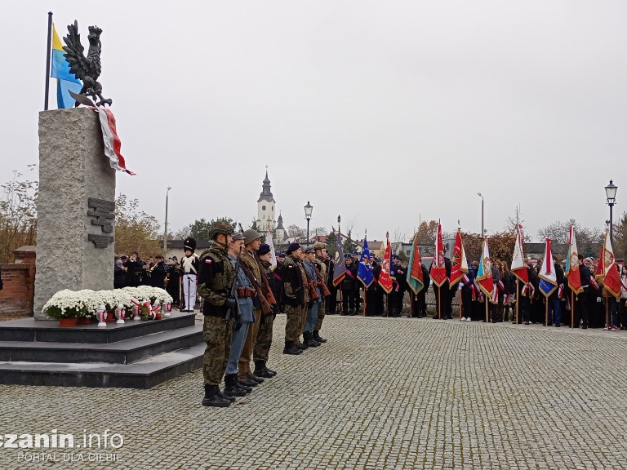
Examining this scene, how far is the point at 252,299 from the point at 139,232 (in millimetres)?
25928

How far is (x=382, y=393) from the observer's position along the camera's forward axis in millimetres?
7047

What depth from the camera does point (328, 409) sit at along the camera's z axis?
247 inches

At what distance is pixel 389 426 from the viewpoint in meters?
5.59

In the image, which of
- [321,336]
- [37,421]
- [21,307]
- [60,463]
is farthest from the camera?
[21,307]

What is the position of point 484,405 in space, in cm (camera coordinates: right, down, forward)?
(191, 191, 644)

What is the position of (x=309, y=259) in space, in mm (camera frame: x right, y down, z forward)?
(-78, 455, 11052)

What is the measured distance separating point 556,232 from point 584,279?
52111 millimetres

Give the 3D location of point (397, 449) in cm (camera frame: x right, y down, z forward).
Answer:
(71, 179, 487)

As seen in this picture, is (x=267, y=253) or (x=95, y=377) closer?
(x=95, y=377)

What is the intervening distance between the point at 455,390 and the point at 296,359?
10.7ft

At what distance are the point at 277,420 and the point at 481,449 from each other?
2.00 metres

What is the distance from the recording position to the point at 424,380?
790cm

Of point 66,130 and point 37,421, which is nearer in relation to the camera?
point 37,421

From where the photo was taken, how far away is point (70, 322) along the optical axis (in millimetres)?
8433

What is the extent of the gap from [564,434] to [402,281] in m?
13.9

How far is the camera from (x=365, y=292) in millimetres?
19029

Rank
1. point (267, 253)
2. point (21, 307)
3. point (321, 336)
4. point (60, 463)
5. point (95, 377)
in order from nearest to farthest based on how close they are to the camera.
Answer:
point (60, 463) < point (95, 377) < point (267, 253) < point (321, 336) < point (21, 307)

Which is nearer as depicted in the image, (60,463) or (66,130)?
(60,463)

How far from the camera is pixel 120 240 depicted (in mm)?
29151

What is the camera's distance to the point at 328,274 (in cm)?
1956

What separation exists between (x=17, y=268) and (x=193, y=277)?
487 cm

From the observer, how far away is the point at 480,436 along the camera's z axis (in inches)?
206
